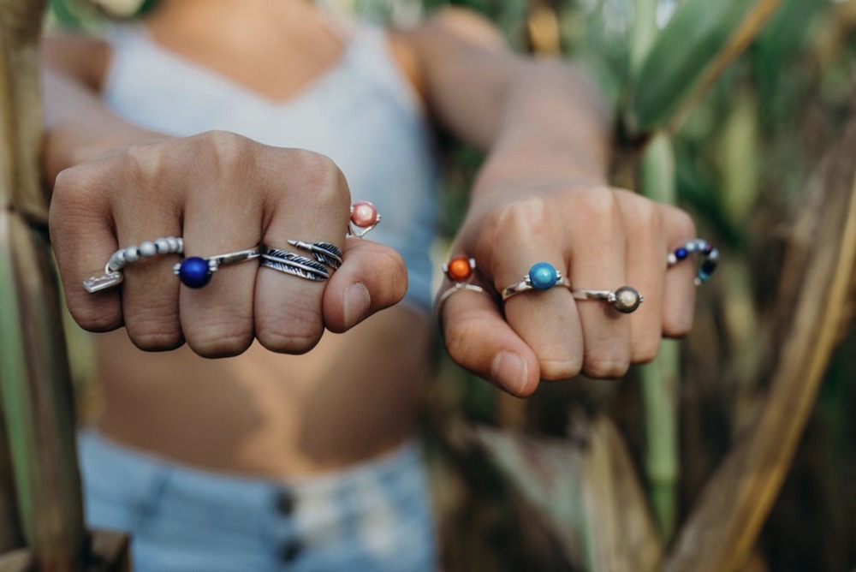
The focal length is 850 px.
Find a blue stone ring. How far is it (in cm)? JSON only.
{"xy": [209, 266], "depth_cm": 21.6}
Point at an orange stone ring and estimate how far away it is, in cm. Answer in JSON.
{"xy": [458, 279], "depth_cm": 26.8}
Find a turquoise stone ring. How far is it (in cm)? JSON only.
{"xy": [537, 280], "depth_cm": 24.1}
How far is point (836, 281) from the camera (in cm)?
33.9
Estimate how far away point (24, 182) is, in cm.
28.3
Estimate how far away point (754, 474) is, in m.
0.343
